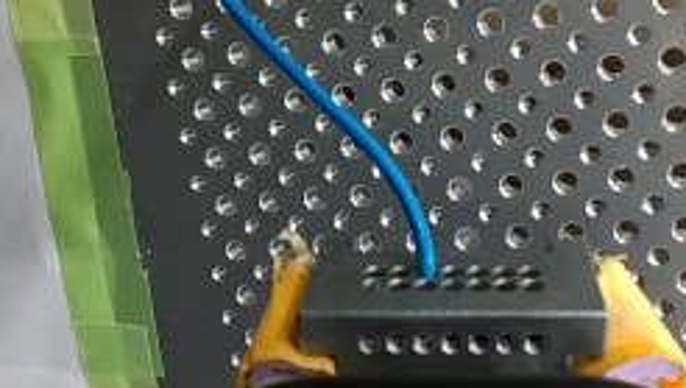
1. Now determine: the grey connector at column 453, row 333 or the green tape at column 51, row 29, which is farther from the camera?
It would be the green tape.
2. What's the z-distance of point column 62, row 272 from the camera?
39.3 cm from the camera.
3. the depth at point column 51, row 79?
The camera is 36.4 cm from point column 51, row 79.
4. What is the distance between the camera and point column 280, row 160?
Its depth is about 33.6 cm.
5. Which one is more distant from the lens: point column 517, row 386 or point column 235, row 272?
I think point column 235, row 272.
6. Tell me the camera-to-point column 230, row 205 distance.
Approximately 35.6 cm.
